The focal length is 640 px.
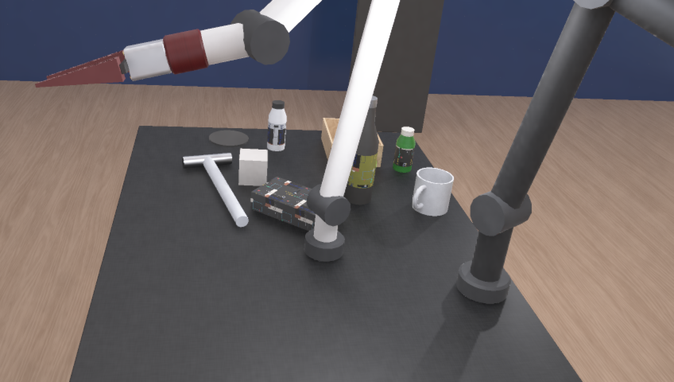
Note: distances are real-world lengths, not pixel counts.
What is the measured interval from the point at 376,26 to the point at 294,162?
573 mm

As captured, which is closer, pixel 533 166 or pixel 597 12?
pixel 597 12

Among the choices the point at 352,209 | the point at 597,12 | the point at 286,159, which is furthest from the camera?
the point at 286,159

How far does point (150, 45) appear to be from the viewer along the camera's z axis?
77.1 cm

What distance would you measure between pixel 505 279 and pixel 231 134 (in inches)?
32.52

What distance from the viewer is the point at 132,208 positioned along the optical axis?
1.26m

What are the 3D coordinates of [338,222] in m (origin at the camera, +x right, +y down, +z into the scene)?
(0.004, 0.056, 1.132)

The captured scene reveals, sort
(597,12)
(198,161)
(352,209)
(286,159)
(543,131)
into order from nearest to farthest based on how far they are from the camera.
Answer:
1. (597,12)
2. (543,131)
3. (352,209)
4. (198,161)
5. (286,159)

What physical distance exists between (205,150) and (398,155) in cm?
46.7

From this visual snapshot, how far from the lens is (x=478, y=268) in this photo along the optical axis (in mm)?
1088

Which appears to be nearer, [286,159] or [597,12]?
[597,12]

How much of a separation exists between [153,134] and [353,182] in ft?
1.85

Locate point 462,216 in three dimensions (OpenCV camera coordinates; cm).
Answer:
(26.9, 5.4, 136.7)

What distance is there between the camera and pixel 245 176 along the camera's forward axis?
4.549 ft

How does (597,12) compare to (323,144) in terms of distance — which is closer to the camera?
(597,12)

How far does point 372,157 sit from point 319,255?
0.28 meters

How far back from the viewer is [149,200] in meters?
1.29

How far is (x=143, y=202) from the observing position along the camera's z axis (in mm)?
1286

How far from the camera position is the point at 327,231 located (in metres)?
1.14

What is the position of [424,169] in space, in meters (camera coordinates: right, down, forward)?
(0.191, -0.048, 1.383)

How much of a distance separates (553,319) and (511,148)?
6.030 ft

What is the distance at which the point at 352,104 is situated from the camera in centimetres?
105.7

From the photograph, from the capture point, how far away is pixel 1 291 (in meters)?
2.43
